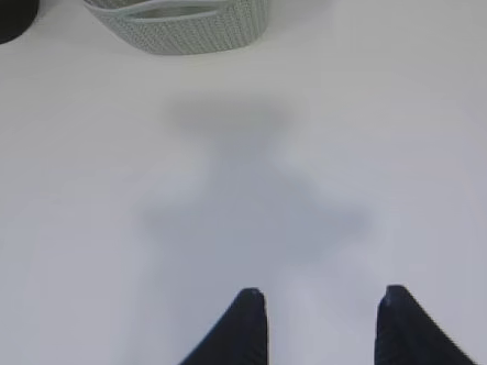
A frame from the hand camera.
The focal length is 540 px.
- Current distance from fingertips to the basket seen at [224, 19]? Tell me briefly.
- I'd put it at 0.340 m.
